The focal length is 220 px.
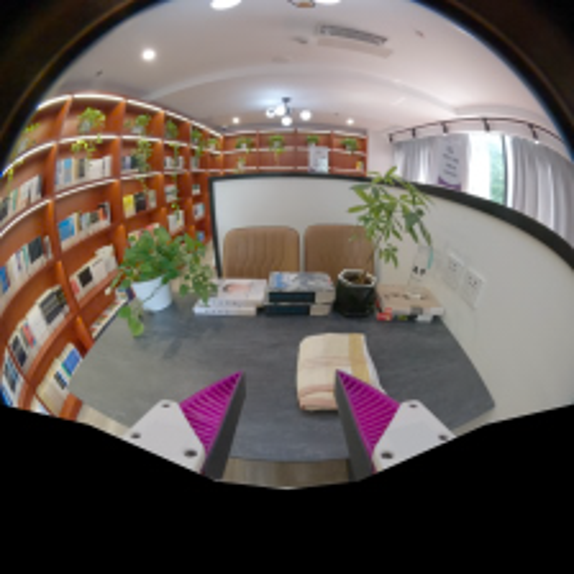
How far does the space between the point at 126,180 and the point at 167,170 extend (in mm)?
811

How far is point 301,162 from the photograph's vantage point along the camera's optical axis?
14.342 ft

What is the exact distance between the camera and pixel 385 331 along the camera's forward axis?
0.62 metres

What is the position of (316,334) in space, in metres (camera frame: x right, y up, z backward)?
(0.082, -0.136, -0.624)

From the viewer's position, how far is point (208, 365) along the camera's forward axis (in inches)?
20.18

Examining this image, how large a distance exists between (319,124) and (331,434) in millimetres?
5274

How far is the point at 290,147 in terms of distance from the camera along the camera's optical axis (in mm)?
4220

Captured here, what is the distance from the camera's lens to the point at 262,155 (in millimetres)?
4304

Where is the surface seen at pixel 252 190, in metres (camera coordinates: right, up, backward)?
(-0.259, 0.706, -1.545)

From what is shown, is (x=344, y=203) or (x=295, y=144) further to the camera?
(x=295, y=144)

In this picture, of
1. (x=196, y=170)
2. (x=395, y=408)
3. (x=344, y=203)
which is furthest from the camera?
(x=196, y=170)

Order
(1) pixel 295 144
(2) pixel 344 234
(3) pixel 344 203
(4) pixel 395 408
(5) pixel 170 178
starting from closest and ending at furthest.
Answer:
1. (4) pixel 395 408
2. (2) pixel 344 234
3. (3) pixel 344 203
4. (5) pixel 170 178
5. (1) pixel 295 144

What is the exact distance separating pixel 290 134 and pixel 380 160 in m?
2.08

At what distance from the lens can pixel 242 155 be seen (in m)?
4.30

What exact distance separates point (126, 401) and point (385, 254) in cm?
77.0

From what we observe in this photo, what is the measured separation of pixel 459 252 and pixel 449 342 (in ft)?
0.94

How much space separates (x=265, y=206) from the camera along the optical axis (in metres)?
1.59

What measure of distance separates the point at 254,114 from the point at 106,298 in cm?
371.6

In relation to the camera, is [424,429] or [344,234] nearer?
[424,429]

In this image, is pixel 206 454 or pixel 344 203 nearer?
pixel 206 454

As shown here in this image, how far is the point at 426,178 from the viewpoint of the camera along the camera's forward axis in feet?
9.58

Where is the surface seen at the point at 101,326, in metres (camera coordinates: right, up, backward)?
(-1.620, -0.351, -1.403)

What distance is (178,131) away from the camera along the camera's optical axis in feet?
8.02
